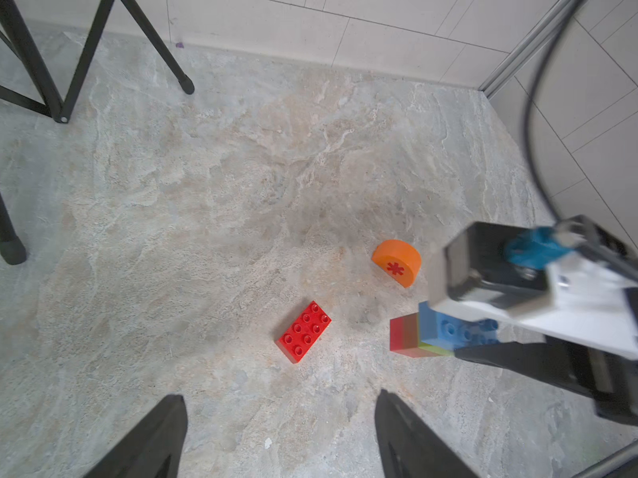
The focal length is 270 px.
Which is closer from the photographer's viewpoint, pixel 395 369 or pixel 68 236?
pixel 68 236

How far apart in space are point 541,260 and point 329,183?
307 millimetres

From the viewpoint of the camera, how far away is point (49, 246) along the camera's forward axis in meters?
0.24

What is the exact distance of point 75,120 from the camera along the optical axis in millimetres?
310

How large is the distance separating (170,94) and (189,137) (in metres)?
0.08

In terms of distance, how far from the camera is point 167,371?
9.45 inches

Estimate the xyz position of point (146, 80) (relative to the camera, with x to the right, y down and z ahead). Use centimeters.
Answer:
(-25.9, -22.2, 37.7)

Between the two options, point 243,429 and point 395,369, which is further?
point 395,369

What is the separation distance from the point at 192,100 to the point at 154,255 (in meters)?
0.24

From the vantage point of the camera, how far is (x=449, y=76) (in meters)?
0.71

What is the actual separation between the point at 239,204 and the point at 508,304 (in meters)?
0.29

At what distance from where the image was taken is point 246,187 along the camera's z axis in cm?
36.3

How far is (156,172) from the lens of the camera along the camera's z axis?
0.32m

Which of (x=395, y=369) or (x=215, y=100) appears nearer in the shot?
(x=395, y=369)

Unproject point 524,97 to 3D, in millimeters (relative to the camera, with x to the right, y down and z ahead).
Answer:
(498, -326, 754)

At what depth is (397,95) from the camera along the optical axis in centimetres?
59.3

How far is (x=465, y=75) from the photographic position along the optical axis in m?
0.74

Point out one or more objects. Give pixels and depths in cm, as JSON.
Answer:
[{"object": "table", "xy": [201, 207], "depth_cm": 32.6}, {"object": "orange dome", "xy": [396, 263], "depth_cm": 37.8}, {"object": "red brick", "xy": [303, 332], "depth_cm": 29.2}]
